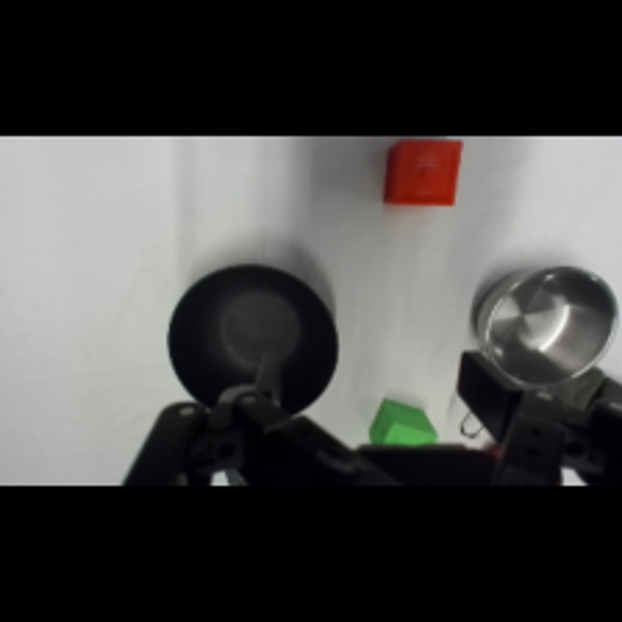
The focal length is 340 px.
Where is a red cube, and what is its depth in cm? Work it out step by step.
Position in the image: (420, 170)
Opposite edges: (390, 171), (456, 175)
Apparent span = √((456 - 390)² + (175 - 171)²) = 66 px
True span ≈ 6.0 cm
Depth = focal length · true span / apparent span = 340 · 6.0 / 66 = 30.9 cm
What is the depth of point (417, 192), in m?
0.314
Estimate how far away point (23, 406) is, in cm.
44.3
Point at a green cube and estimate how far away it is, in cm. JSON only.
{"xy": [395, 423], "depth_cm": 38.9}
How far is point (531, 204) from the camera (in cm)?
36.4
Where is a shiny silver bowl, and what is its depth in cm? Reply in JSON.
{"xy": [540, 329], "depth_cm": 39.9}
